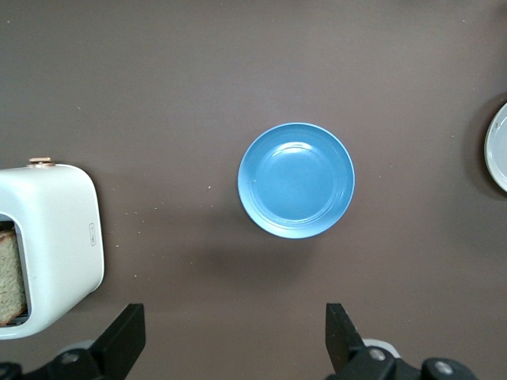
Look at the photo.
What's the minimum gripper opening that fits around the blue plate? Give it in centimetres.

19.8

